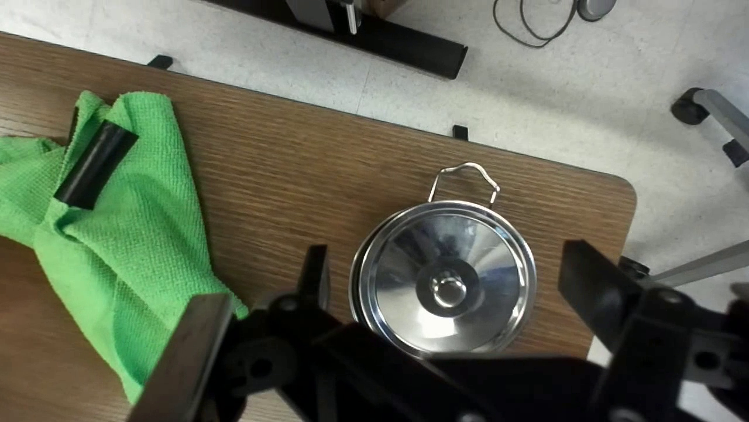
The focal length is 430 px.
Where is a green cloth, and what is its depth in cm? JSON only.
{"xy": [123, 251], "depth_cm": 23.4}
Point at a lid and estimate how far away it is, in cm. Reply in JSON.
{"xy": [446, 274], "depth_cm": 26.4}
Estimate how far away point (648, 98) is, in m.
0.94
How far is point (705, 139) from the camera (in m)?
0.95
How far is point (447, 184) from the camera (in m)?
0.27
